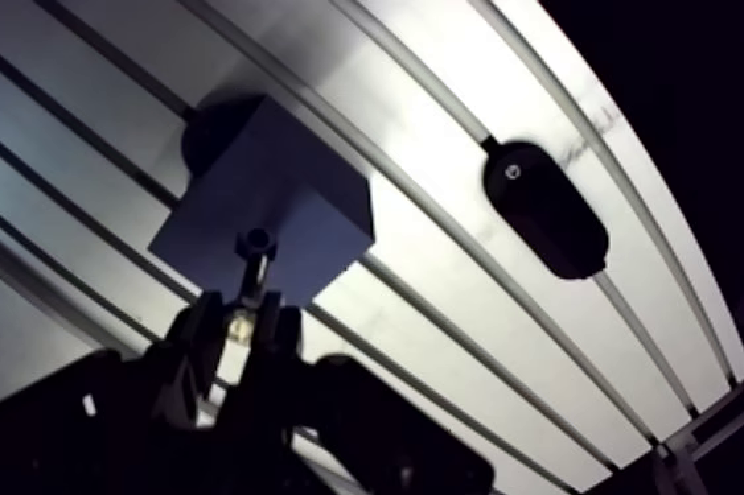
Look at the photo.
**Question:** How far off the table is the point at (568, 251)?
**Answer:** 1.1 inches

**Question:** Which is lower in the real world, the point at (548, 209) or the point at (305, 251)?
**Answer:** the point at (548, 209)

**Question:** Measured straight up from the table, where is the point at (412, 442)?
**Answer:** 7.7 inches

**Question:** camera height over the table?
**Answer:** 10.3 inches

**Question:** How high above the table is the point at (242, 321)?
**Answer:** 4.9 inches

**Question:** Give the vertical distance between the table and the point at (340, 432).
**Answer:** 7.0 inches

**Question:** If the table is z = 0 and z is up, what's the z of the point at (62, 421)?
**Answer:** 7.4 inches

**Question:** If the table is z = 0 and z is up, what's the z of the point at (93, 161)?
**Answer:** 0.0 inches

